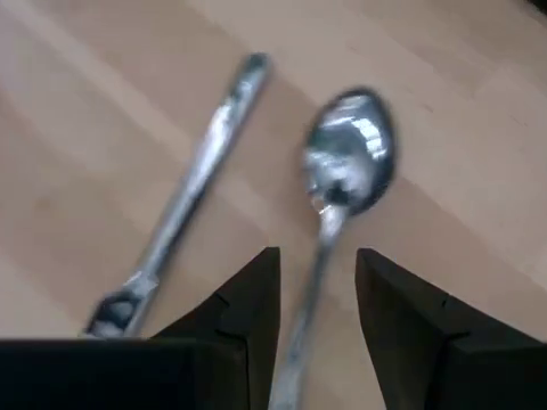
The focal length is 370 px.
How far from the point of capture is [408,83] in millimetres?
168

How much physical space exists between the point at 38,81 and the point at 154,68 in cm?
5.5

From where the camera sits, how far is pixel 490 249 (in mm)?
161

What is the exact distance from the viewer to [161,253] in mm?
165

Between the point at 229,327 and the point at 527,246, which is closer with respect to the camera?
the point at 229,327

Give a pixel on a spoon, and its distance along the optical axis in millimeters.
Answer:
(347, 154), 160 millimeters

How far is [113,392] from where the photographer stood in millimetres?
35

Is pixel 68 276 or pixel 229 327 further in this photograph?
pixel 68 276

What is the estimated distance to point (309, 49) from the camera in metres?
0.17

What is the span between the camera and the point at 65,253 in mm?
170

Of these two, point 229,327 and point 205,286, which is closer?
point 229,327

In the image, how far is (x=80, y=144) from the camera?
0.17 metres

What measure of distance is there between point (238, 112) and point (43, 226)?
10.3 cm

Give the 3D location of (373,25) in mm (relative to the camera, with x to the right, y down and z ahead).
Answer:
(47, -84, 170)

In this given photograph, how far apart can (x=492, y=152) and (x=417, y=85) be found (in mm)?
45

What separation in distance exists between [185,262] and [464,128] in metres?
0.14

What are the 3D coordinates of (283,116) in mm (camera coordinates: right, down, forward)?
(5, -40, 169)

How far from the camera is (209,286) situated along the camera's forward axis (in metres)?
0.17
